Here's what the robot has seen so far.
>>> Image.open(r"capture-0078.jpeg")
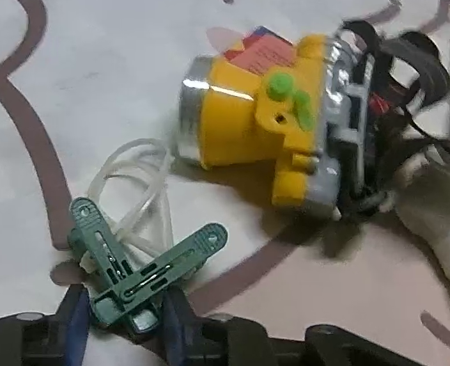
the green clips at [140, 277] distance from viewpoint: 5.7in
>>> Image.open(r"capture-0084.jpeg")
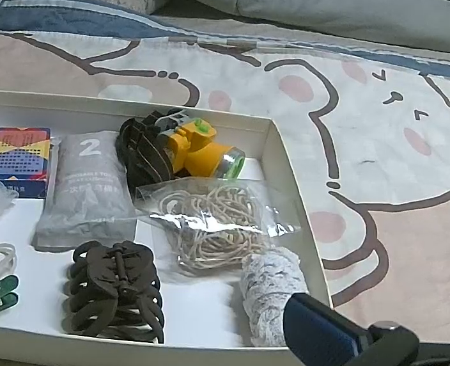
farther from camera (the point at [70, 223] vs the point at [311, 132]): the point at [311, 132]
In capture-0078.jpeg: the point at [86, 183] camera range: 7.8in
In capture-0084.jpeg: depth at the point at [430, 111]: 24.4in
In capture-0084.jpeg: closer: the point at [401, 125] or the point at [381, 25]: the point at [401, 125]
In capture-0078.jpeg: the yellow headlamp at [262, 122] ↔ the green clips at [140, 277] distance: 3.0in
